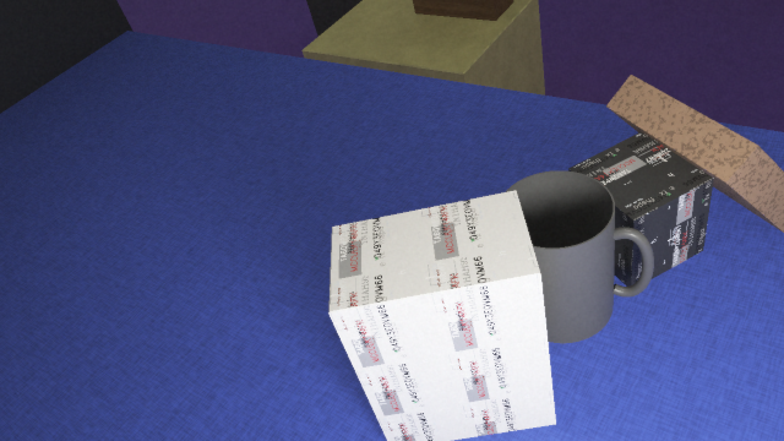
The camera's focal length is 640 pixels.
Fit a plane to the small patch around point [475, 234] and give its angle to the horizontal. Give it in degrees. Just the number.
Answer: 0
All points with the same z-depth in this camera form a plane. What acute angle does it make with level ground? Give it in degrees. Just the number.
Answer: 49
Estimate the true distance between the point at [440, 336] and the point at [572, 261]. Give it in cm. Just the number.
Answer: 14.3
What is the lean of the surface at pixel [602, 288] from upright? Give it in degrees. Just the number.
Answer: 0
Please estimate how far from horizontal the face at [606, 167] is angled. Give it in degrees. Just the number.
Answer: 0
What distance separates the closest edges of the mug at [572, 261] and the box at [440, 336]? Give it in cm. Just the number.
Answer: 0.5
